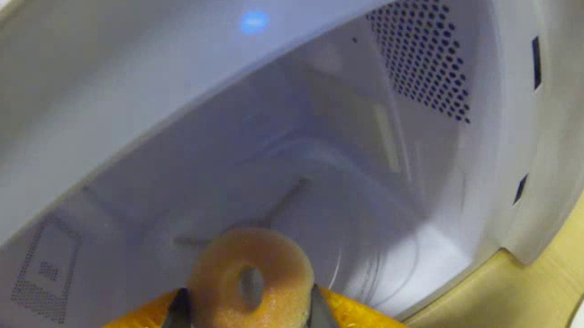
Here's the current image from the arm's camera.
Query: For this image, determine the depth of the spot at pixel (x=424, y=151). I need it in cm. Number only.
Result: 16.2
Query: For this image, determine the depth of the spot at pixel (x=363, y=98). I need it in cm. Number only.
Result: 19.6
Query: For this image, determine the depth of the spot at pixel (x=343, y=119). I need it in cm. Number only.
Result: 25.8
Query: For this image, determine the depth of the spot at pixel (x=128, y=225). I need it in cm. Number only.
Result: 27.6
